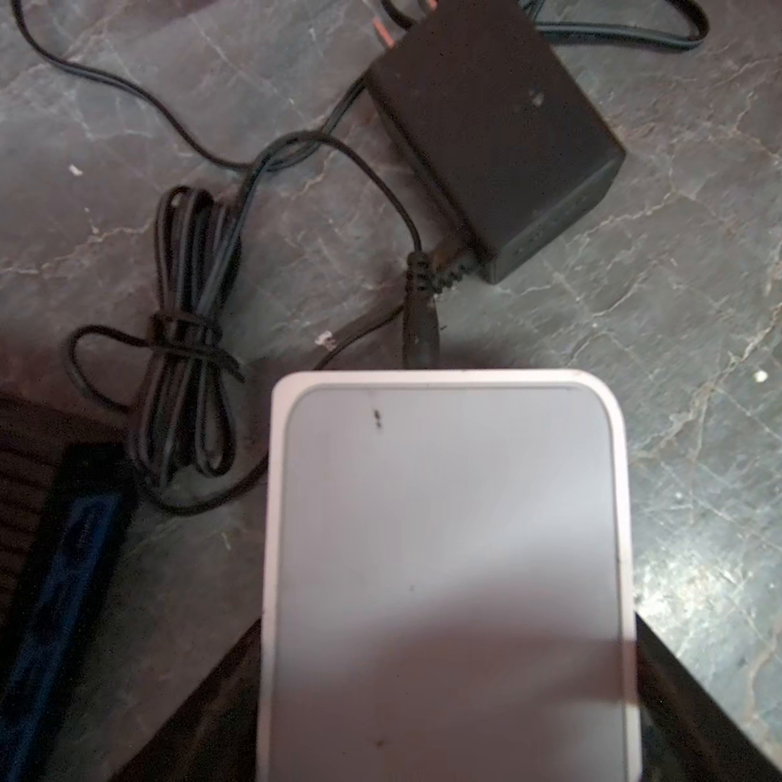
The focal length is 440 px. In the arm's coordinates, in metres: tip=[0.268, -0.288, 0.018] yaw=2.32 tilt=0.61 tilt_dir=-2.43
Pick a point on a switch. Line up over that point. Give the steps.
Switch: at (444, 576)
Where the gripper would land: (438, 643)
Gap right in the picture ≈ 0.001 m
Gap up in the picture ≈ 0.016 m
Picture right, in the arm's axes = (cos(yaw), sin(yaw)) = (cos(2.32), sin(2.32)) = (-0.681, 0.732)
Picture up, in the arm's axes = (-sin(yaw), cos(yaw)) = (-0.732, -0.681)
Move = gap right × picture right + gap up × picture up = 0.001 × (-0.681, 0.732) + 0.016 × (-0.732, -0.681) = (-0.012, -0.010) m
New position = tip + move = (0.268, -0.288) + (-0.012, -0.010) = (0.256, -0.298) m
Length of the move = √((-0.012)² + (-0.010)²) = 0.016 m
Already lined up (within 0.02 m)? 0.016 < 0.02, so yes
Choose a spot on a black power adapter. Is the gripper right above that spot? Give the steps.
Black power adapter: at (498, 128)
Where the gripper would land: (438, 643)
Gap right in the picture ≈ 0.012 m
Gap up in the picture ≈ 0.101 m
Picture right, in the arm's axes = (cos(yaw), sin(yaw)) = (cos(2.32), sin(2.32)) = (-0.681, 0.732)
Picture up, in the arm's axes = (-sin(yaw), cos(yaw)) = (-0.732, -0.681)
Move = gap right × picture right + gap up × picture up = 0.012 × (-0.681, 0.732) + 0.101 × (-0.732, -0.681) = (-0.082, -0.060) m
New position = tip + move = (0.268, -0.288) + (-0.082, -0.060) = (0.186, -0.348) m
Length of the move = √((-0.082)² + (-0.060)²) = 0.102 m
Lined up (within 0.02 m)? 0.102 ≥ 0.02, so no
